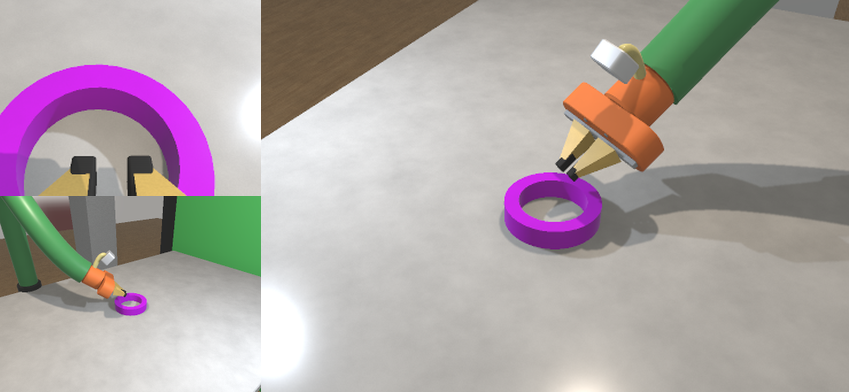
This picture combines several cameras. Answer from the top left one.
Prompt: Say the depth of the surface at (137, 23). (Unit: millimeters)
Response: Somewhere near 232 millimeters.

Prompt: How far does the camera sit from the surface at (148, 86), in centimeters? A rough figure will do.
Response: Depth: 17 centimeters.

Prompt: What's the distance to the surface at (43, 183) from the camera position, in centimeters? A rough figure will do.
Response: It's 16 centimeters away.

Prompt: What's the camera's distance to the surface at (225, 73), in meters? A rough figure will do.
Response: It's roughly 0.22 meters from the lens.

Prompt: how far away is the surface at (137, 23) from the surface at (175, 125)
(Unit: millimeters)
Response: It comes to 104 millimeters.

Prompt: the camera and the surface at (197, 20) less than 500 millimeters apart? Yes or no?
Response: yes

